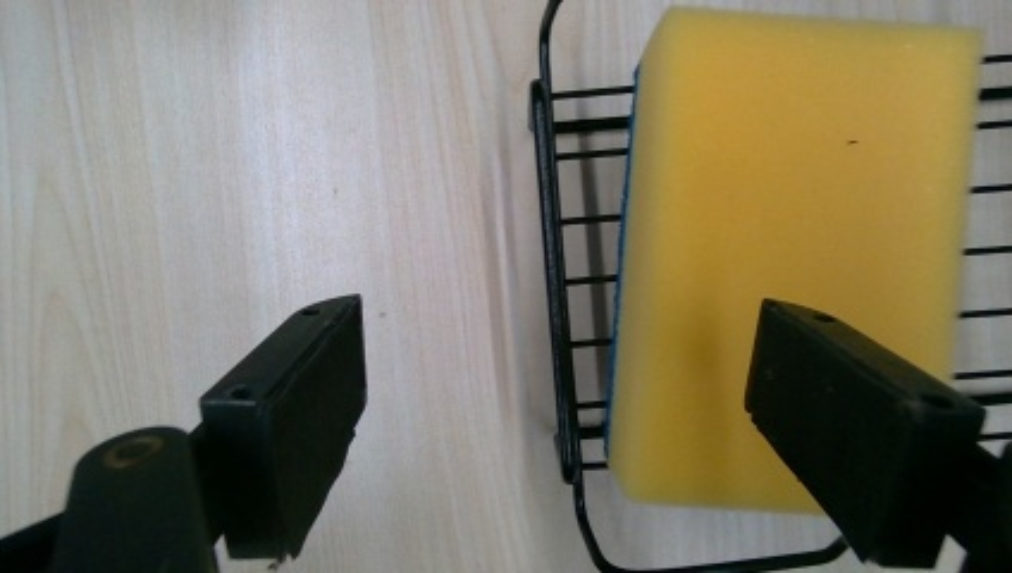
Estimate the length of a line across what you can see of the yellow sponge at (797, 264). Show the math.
Real size ≈ 7.2 cm
Endpoints: (623, 248), (955, 279)
Size in pixels = √((955 − 623)² + (279 − 248)²) = 333 px
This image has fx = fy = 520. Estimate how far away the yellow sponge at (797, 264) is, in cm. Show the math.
Distance = focal length × real size ÷ size in pixels = 520 × 7.2 ÷ 333 = 11.2 cm
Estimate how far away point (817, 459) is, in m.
0.076
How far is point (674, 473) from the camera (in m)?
0.115
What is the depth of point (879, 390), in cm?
6.5
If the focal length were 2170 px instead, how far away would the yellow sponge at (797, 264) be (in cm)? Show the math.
Distance = focal length × real size ÷ size in pixels = 2170 × 7.2 ÷ 333 = 46.9 cm
